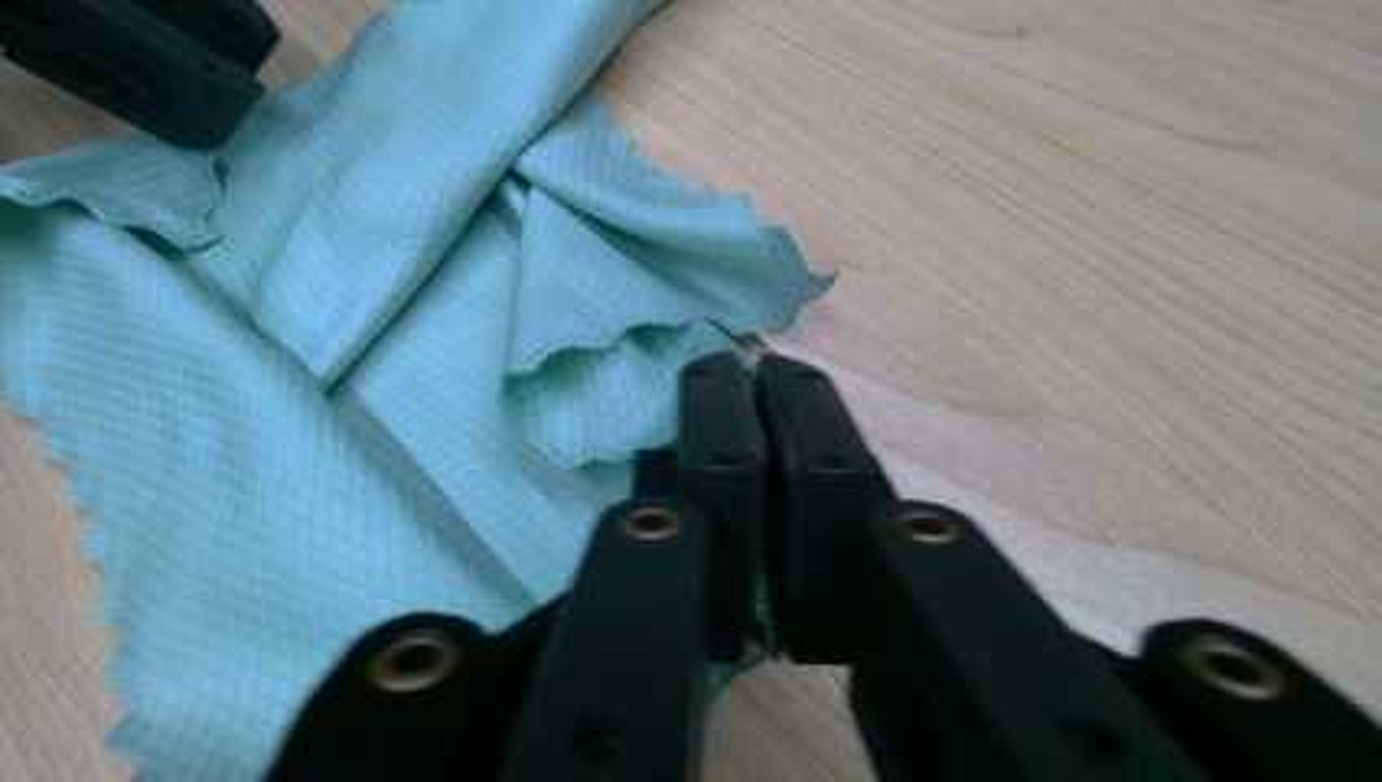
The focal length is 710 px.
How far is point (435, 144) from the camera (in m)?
0.161
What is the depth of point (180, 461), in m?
0.124
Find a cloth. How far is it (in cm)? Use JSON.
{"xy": [356, 317], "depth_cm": 14.1}
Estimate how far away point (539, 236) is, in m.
0.148
